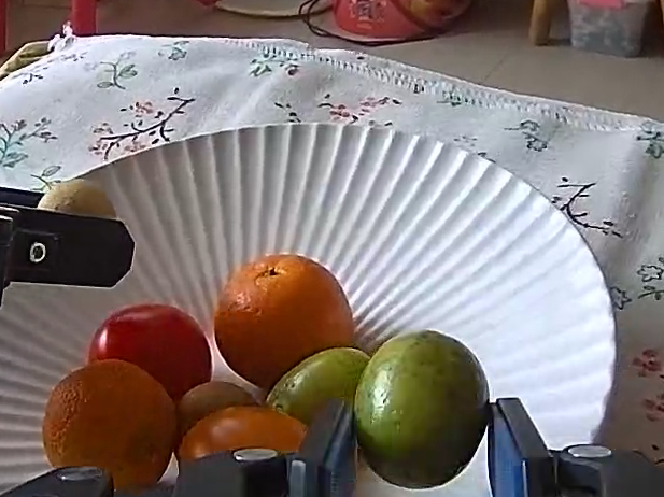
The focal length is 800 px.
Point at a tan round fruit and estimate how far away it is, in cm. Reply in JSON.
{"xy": [189, 407], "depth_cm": 20.0}
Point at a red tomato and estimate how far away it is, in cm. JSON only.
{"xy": [154, 339], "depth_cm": 21.5}
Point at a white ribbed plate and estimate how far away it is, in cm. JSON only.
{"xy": [428, 237], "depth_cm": 25.9}
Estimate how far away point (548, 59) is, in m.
1.18
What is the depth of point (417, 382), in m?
0.13
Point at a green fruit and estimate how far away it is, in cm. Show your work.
Location: (423, 387)
Endpoints: (421, 332), (421, 487)
Span in pixels = 487 − 332 = 155 px
Physical span ≈ 2.7 cm
Depth = focal length × physical span / span in pixels = 800 × 2.7 / 155 = 13.9 cm
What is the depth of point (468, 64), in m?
1.18
